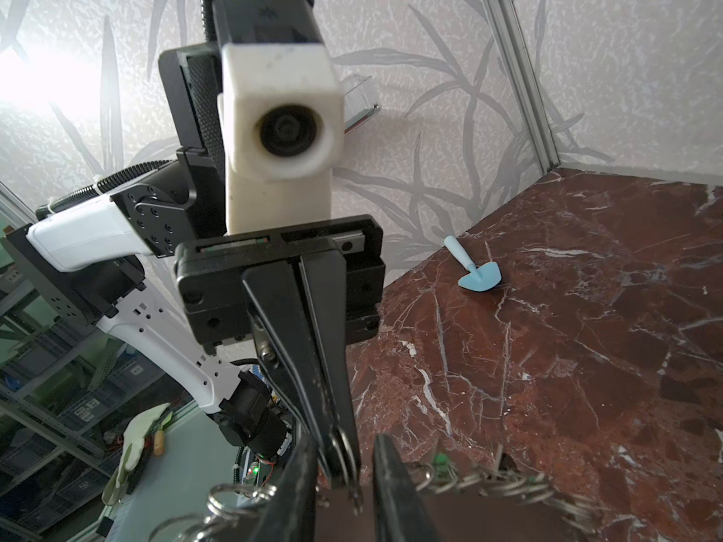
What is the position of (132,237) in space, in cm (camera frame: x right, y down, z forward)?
(-19.2, -2.6, 24.1)

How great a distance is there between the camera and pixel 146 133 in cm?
59.7

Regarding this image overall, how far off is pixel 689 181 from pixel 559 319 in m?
0.29

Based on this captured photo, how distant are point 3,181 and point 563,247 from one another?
42.09 inches

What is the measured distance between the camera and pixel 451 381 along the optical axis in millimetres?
446

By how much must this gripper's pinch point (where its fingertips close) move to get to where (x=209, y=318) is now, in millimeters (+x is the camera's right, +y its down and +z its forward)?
(-67, -30, 50)

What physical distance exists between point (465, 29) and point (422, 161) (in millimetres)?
251

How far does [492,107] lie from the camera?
28.12 inches

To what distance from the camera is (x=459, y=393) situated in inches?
16.79

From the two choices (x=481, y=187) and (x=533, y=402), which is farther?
(x=481, y=187)

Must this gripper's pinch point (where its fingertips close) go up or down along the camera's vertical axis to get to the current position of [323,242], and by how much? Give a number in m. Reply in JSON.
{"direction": "up", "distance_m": 0.064}

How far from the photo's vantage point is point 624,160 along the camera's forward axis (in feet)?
2.00

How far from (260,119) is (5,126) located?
0.83m

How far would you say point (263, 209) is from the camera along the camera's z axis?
0.14 metres

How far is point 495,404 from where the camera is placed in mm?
389

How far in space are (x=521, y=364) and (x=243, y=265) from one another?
0.40 m

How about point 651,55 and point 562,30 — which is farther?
point 562,30

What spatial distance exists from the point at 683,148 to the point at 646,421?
439 mm

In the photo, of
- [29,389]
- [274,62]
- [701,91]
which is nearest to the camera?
[274,62]

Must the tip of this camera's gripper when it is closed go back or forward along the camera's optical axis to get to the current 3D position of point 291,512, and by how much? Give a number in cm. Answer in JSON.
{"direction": "back", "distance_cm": 3.1}

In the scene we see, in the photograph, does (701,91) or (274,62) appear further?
(701,91)

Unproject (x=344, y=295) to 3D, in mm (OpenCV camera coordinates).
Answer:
(-8, 10, 130)

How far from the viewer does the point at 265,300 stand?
0.12 meters

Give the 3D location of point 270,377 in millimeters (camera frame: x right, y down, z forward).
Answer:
(-46, 50, 148)

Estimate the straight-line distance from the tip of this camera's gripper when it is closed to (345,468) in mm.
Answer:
10

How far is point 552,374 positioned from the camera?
380 millimetres

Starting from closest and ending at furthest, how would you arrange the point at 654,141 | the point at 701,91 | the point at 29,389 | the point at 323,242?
the point at 323,242
the point at 701,91
the point at 654,141
the point at 29,389
